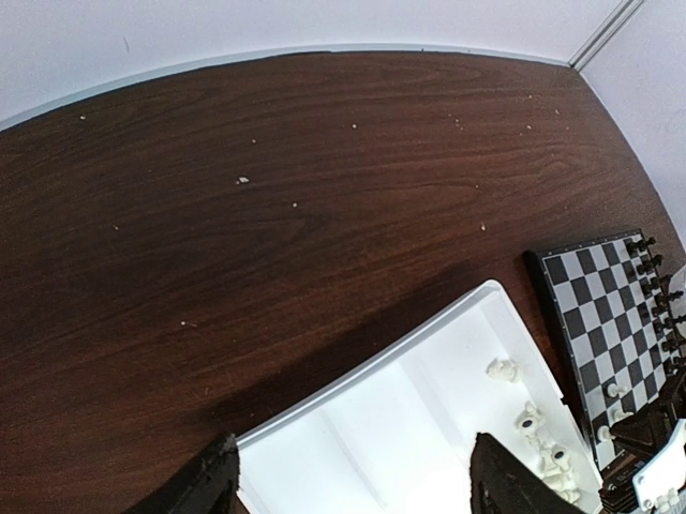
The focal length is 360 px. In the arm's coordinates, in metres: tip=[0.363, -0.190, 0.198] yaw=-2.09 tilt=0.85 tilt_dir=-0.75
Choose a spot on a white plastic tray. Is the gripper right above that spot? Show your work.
White plastic tray: at (382, 441)
Spot straight below the gripper: (296, 424)
Offset right in the picture ≈ 0.069 m
Offset up in the picture ≈ -0.015 m
Picture right, in the arm's axes = (cos(yaw), sin(yaw)) = (cos(-2.09), sin(-2.09)) = (-0.496, -0.868)
Picture up, in the arm's axes = (-sin(yaw), cos(yaw)) = (0.868, -0.496)
Move = offset right · picture right + offset up · picture up = 0.069 · (-0.496, -0.868) + (-0.015) · (0.868, -0.496) = (-0.047, -0.052) m
New position = tip + move = (0.363, -0.190) + (-0.047, -0.052) = (0.316, -0.242) m
Length of the move = √((-0.047)² + (-0.052)²) = 0.070 m
Lined up (within 0.02 m)? 0.070 ≥ 0.02, so no
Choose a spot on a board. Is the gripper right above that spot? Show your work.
Board: at (596, 305)
Spot straight below the gripper: (296, 424)
Offset right in the picture ≈ 0.338 m
Offset up in the picture ≈ 0.110 m
Picture right, in the arm's axes = (cos(yaw), sin(yaw)) = (cos(-2.09), sin(-2.09)) = (-0.496, -0.868)
Picture up, in the arm's axes = (-sin(yaw), cos(yaw)) = (0.868, -0.496)
Move = offset right · picture right + offset up · picture up = 0.338 · (-0.496, -0.868) + 0.110 · (0.868, -0.496) = (-0.072, -0.348) m
New position = tip + move = (0.363, -0.190) + (-0.072, -0.348) = (0.291, -0.538) m
Length of the move = √((-0.072)² + (-0.348)²) = 0.355 m
Lined up (within 0.02 m)? 0.355 ≥ 0.02, so no
